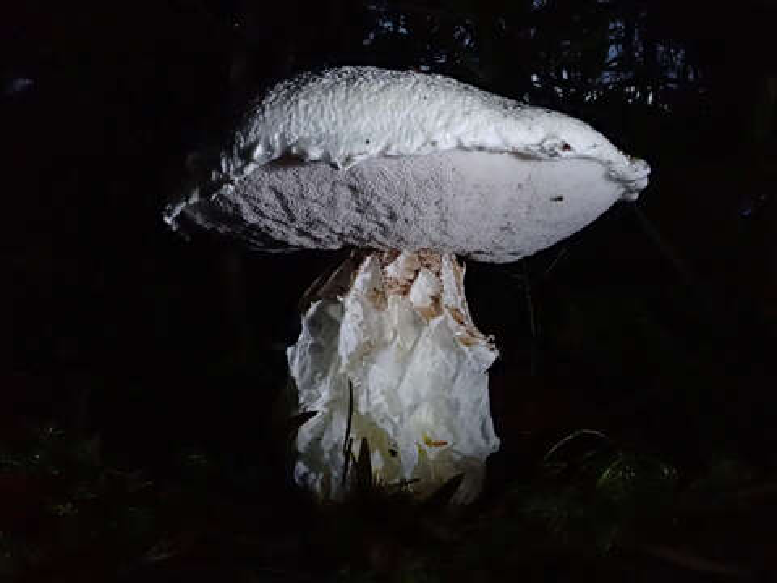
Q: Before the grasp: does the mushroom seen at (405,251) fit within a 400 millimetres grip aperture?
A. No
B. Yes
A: B
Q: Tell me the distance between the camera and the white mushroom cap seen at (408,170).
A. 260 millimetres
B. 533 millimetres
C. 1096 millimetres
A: A
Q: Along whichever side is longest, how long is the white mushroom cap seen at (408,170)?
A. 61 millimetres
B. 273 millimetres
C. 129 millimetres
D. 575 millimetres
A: C
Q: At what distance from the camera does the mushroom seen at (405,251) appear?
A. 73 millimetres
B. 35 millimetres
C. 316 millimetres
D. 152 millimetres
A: C
